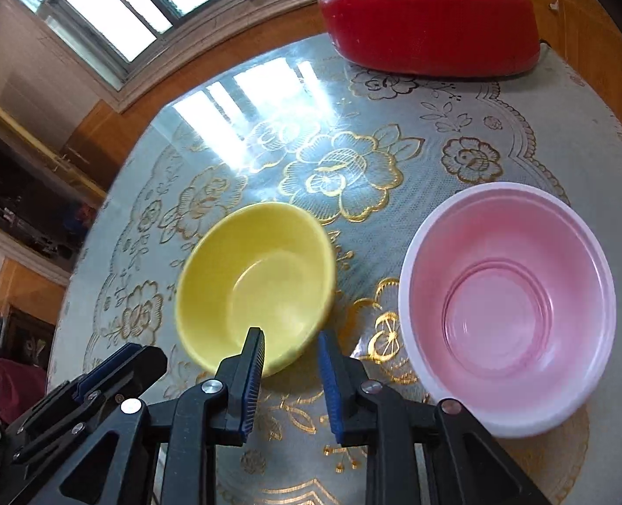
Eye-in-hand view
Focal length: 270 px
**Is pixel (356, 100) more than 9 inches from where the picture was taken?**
Yes.

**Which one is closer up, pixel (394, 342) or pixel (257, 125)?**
Pixel (394, 342).

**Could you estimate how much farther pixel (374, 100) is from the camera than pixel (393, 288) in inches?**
3.9 inches.

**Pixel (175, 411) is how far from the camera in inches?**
2.4 inches.

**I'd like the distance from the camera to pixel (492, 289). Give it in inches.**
5.3 inches.

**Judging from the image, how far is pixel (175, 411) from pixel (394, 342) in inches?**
5.1 inches.

